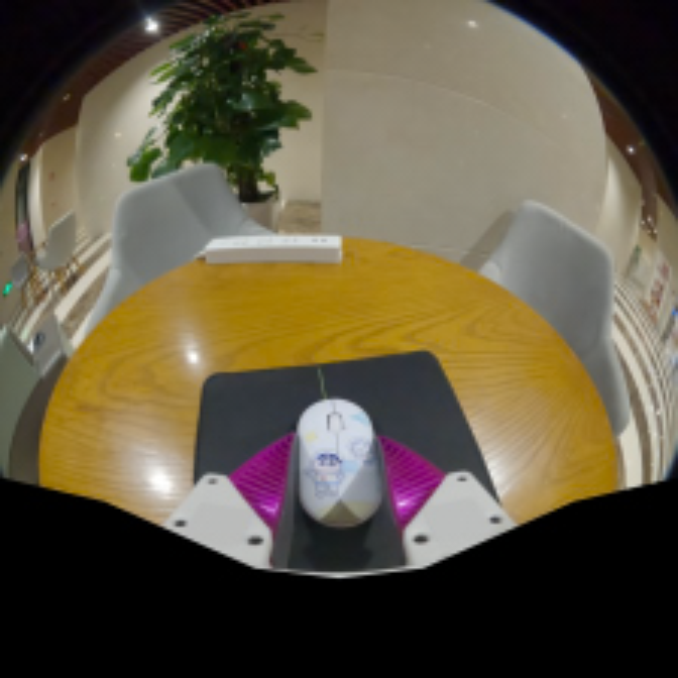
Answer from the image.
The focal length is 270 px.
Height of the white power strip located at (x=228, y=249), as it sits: 0.029m
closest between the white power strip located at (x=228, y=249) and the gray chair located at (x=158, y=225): the white power strip
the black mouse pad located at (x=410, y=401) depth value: 0.240m
